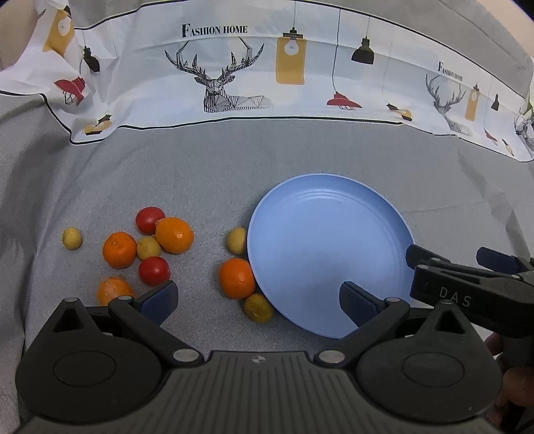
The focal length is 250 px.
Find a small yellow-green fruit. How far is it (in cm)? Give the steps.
Position in the image: (258, 308)
Endpoints: (248, 297), (268, 322)
Apparent size = sqrt((268 - 248)**2 + (322 - 297)**2) = 32 px
Physical size ~ 2.9 cm
Depth = focal length * physical size / apparent size = 250 * 2.9 / 32 = 22.7 cm
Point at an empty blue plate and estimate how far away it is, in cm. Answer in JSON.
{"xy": [320, 234], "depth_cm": 28.1}
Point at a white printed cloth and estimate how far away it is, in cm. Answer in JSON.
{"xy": [267, 67], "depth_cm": 43.7}
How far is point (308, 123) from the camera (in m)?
0.395
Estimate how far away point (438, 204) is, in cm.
33.4
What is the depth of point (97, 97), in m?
0.379
